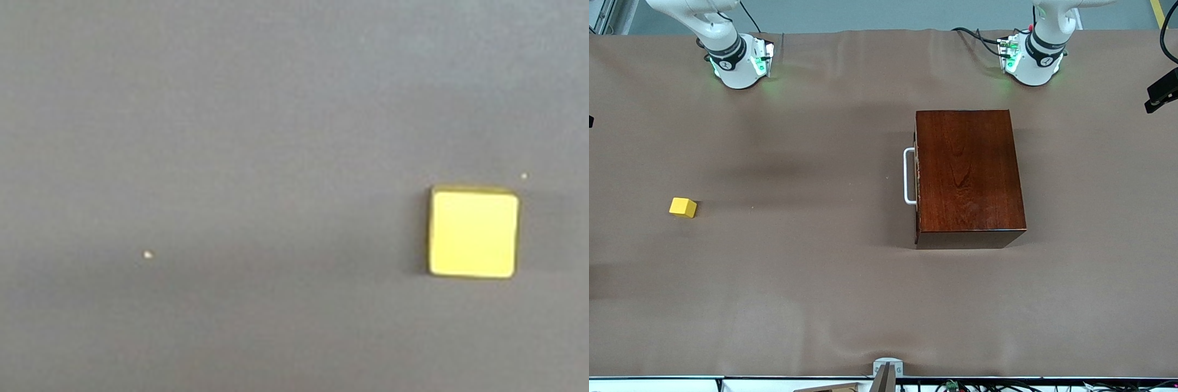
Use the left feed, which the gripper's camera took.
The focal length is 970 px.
I want to know how far the yellow block at 475,231 is from the camera.
[A] 171 millimetres [B] 578 millimetres [C] 314 millimetres [D] 93 millimetres
Answer: [B] 578 millimetres
How wide is the yellow block at 475,231, so I know how far to open the claw?
[A] 102 millimetres [B] 15 millimetres [C] 54 millimetres [D] 28 millimetres
Answer: [C] 54 millimetres
